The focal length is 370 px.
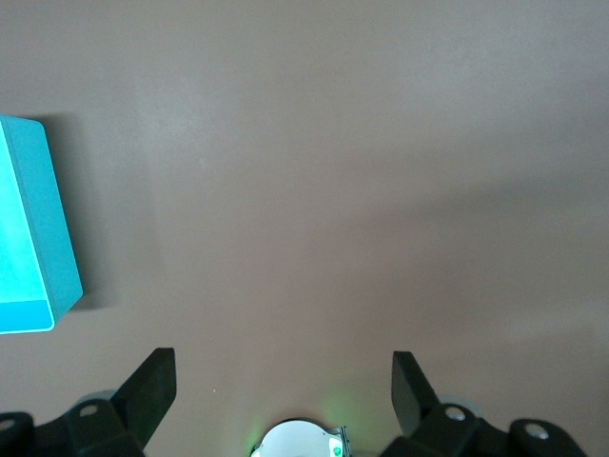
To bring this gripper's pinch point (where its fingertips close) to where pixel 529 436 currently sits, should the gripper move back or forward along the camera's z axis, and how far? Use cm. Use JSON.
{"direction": "back", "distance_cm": 7.1}

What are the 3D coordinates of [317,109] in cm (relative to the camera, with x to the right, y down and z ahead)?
(1.6, -19.6, 58.8)

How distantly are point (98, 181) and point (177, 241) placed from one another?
15.9 cm

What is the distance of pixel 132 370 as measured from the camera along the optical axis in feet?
2.278

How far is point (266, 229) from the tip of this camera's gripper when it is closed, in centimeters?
47.9

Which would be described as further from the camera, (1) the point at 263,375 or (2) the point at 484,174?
(1) the point at 263,375

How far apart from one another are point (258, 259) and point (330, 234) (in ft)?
0.439

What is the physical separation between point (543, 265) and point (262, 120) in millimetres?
567

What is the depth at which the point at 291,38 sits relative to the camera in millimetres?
560

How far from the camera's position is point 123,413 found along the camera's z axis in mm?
114

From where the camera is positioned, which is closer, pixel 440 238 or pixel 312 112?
pixel 312 112

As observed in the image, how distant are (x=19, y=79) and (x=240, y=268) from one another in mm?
448

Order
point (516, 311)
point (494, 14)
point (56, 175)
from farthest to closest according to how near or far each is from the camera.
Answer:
1. point (516, 311)
2. point (56, 175)
3. point (494, 14)

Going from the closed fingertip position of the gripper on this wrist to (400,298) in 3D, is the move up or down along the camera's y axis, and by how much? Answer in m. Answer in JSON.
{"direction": "down", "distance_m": 0.059}

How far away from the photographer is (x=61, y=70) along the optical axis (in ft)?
1.836

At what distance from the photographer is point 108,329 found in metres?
0.671

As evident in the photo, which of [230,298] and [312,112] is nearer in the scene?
[312,112]

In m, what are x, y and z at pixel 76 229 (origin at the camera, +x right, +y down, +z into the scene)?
(-0.393, -0.005, 0.623)

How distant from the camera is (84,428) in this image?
0.099 meters

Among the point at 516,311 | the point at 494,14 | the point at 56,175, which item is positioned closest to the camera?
the point at 494,14

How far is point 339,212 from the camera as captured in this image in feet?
2.076

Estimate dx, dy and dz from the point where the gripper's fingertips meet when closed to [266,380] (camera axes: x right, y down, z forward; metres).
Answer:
(-0.068, 0.223, 0.546)

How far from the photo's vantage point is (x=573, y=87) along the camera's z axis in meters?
0.595

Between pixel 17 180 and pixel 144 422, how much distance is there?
0.538 metres

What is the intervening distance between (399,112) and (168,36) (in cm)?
37.5

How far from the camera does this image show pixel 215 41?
55.7 centimetres

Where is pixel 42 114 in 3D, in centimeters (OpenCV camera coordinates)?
(-41.7, -18.5, 57.5)
